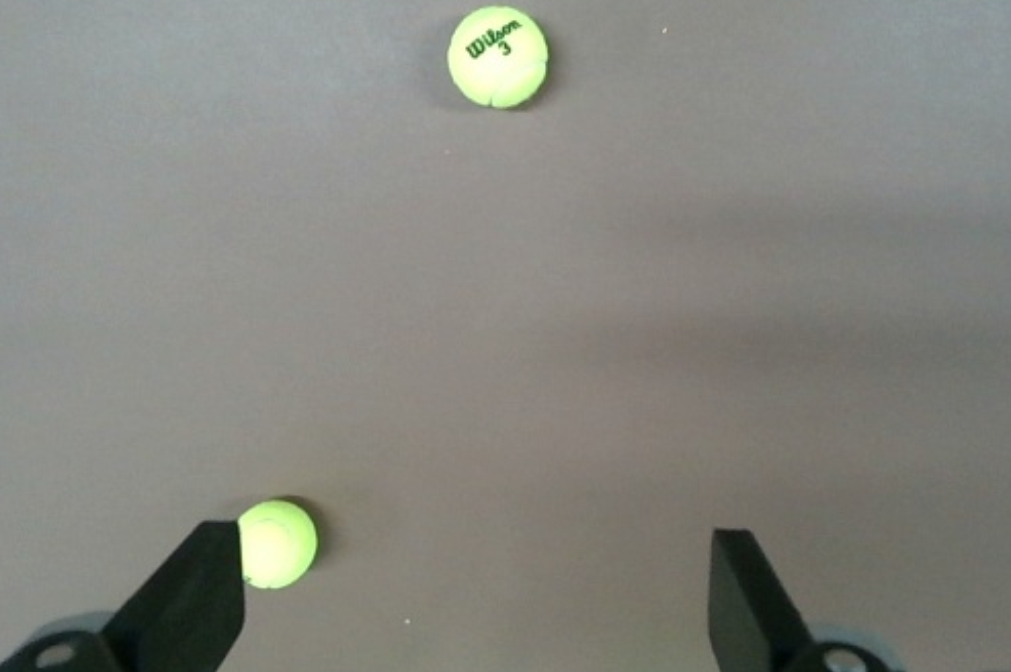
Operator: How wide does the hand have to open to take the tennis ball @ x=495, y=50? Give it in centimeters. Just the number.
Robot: 6.7
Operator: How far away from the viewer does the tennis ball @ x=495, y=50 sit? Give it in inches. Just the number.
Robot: 20.7
